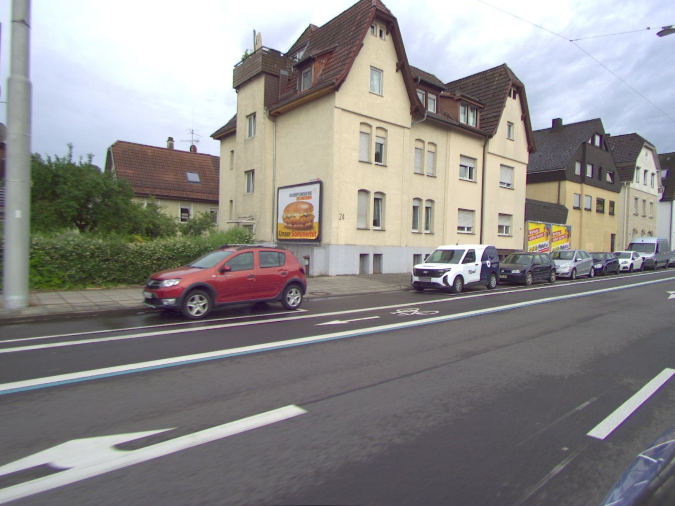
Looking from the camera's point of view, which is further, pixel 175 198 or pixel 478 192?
pixel 175 198

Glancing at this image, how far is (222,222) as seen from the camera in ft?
91.4

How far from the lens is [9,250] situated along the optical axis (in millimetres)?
8813

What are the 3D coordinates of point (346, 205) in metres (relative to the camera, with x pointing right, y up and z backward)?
(0.40, 2.15, -19.66)

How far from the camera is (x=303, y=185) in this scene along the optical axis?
2053cm

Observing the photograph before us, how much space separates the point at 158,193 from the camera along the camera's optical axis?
108ft

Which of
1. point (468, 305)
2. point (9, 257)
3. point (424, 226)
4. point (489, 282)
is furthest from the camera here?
point (424, 226)

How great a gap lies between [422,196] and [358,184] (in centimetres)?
510

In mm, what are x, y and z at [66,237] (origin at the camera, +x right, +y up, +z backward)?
(-8126, 439, -12133)

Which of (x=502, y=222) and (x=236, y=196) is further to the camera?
(x=502, y=222)

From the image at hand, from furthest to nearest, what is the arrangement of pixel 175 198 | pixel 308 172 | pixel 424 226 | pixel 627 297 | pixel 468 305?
pixel 175 198 > pixel 424 226 > pixel 308 172 > pixel 627 297 > pixel 468 305

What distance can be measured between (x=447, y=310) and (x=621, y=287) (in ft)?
37.6

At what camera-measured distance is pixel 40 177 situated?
13.1 metres

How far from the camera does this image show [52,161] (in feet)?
46.3

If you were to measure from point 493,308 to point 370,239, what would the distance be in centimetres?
985

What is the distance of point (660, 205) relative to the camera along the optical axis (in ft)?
169

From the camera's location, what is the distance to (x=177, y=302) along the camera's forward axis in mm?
8621

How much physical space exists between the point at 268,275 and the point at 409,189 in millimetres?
14406

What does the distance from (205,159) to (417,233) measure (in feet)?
77.6

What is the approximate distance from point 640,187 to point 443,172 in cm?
3445

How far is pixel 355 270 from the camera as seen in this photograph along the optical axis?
2005cm

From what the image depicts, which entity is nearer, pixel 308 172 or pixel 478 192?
pixel 308 172

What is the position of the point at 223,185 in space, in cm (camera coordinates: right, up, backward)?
(-771, 440, -2783)
